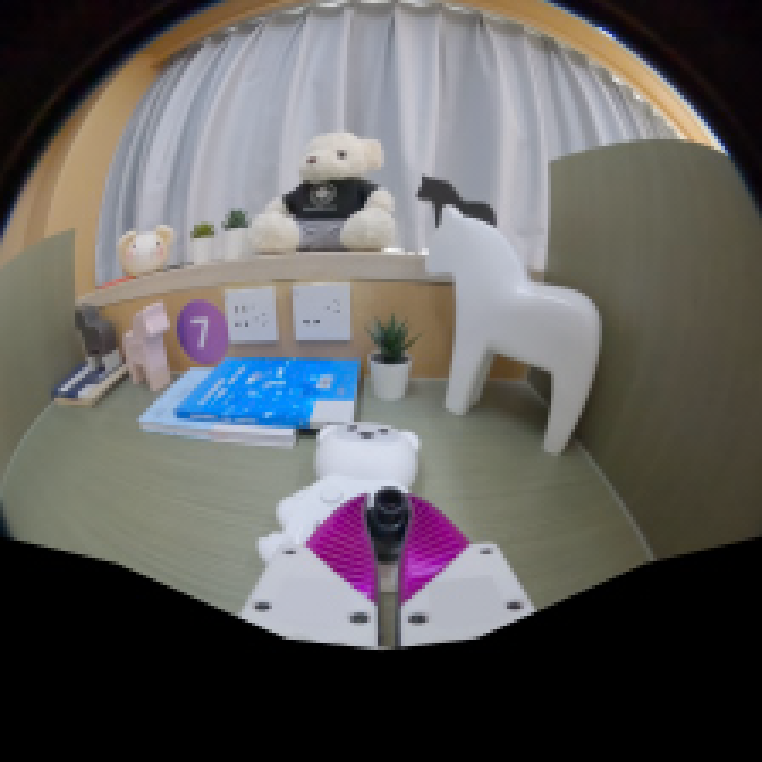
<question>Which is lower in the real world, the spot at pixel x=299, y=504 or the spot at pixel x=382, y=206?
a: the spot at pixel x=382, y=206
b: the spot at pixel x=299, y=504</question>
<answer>b</answer>
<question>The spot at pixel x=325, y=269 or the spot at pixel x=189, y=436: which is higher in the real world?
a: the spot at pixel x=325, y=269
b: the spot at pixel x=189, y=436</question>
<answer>a</answer>
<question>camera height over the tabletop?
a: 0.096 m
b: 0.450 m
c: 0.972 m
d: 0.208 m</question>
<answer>d</answer>
